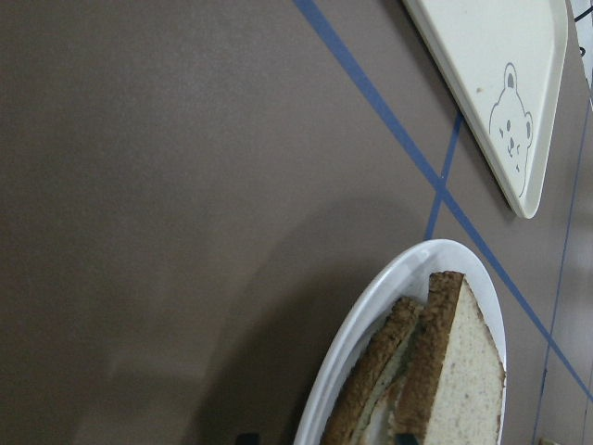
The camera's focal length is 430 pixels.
Of pixel (229, 272) and pixel (44, 400), the camera is farther from pixel (229, 272).
The depth of pixel (415, 107) is 0.263 m.
Pixel (258, 206) appears at a camera distance of 0.171 m.
Between pixel (374, 388) and pixel (558, 344), the one that comes first in depth is pixel (374, 388).
The depth of pixel (281, 387) is 0.186 m.
